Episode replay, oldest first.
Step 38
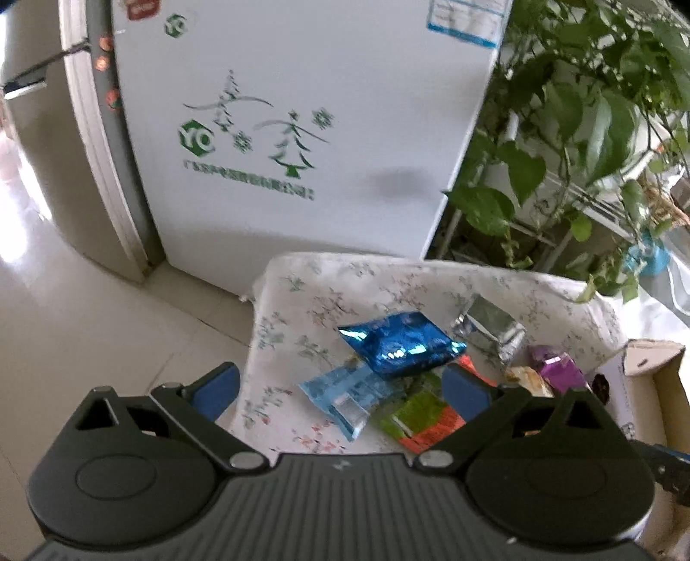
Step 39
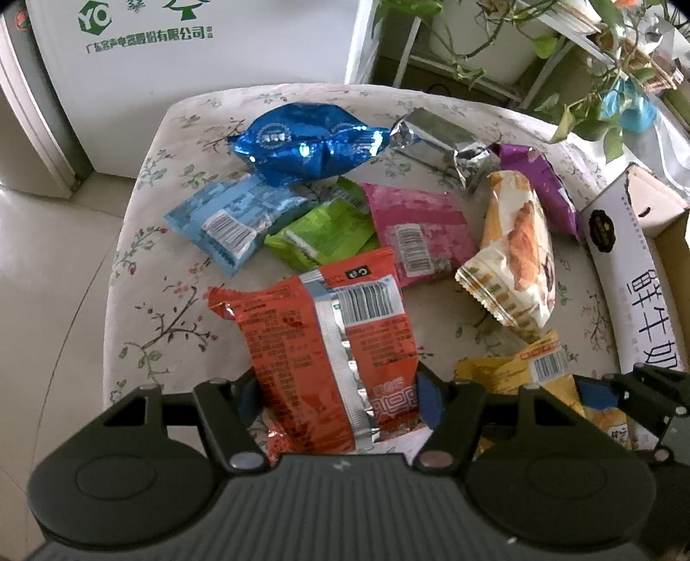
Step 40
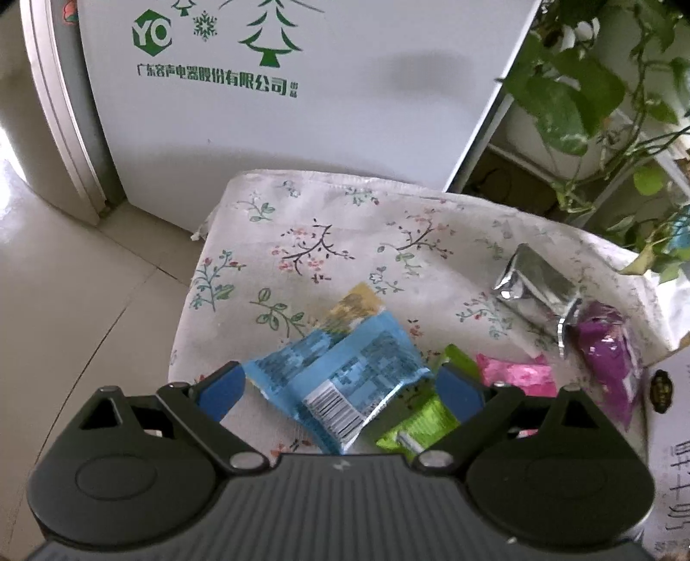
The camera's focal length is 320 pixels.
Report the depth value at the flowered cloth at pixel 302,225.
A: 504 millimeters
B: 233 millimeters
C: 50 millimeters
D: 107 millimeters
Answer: B
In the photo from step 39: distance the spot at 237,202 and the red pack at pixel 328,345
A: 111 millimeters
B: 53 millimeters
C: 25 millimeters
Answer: A
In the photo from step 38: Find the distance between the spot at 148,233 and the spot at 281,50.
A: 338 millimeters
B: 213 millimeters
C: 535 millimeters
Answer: C
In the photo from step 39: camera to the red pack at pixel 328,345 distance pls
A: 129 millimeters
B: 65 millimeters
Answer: A
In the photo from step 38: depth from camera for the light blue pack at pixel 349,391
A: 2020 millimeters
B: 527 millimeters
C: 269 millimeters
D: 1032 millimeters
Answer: C
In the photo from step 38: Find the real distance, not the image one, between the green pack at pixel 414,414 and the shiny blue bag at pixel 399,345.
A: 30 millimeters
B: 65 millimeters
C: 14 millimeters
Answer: B
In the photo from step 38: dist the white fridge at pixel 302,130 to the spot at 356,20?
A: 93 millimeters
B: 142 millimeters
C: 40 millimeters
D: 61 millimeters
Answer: B
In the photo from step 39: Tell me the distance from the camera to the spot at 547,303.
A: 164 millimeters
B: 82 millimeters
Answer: A
